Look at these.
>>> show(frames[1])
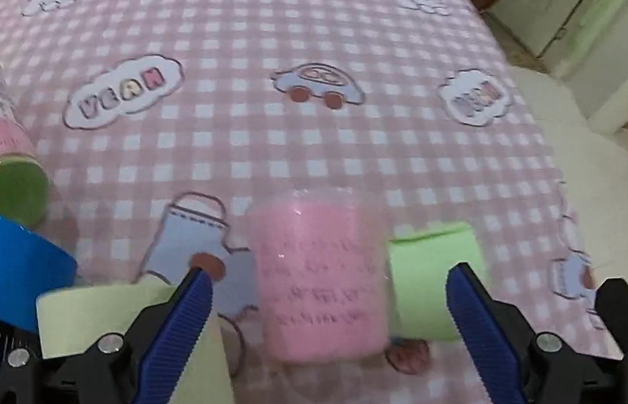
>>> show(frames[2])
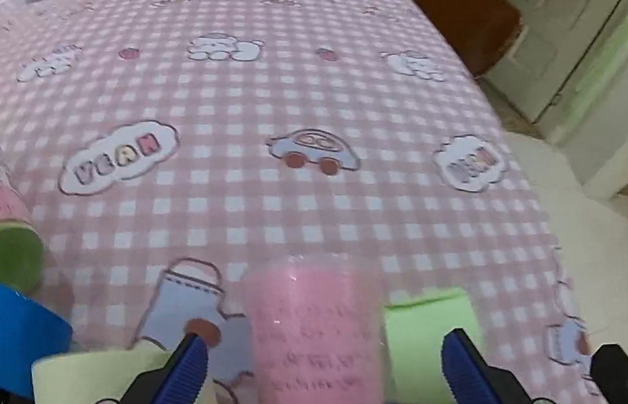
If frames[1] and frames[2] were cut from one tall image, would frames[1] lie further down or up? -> down
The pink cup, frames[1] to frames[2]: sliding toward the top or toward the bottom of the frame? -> toward the bottom
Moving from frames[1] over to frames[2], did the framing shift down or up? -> up
